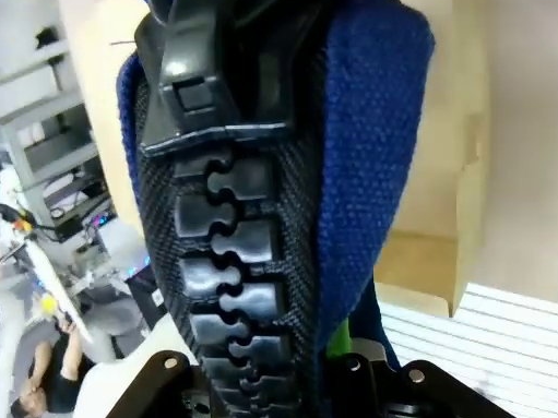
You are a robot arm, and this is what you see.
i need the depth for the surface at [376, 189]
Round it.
7 centimeters.
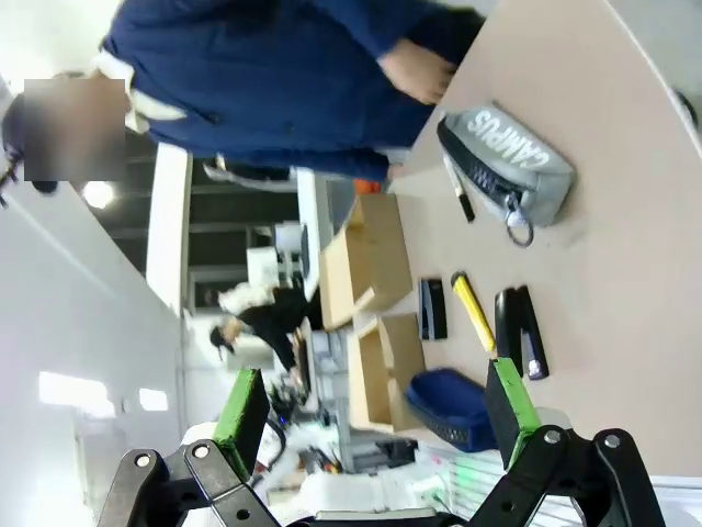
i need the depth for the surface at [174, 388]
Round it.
492 centimeters.
